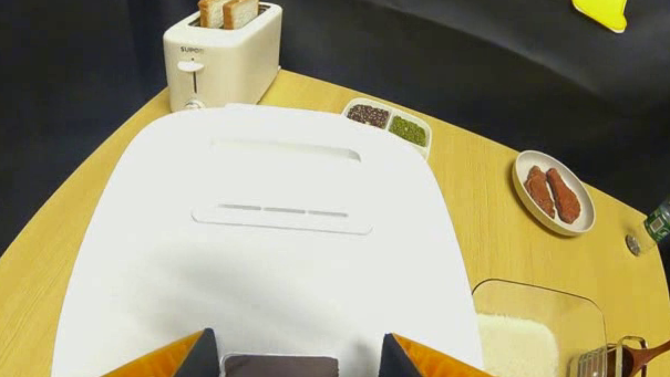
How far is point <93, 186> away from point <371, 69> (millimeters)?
542 mm
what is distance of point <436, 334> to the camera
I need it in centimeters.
16.8 cm
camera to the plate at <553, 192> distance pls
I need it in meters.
0.520 m
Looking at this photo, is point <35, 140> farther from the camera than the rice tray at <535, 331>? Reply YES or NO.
YES
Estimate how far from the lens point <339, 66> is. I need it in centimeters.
66.6 cm
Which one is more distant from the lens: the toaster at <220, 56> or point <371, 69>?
point <371, 69>
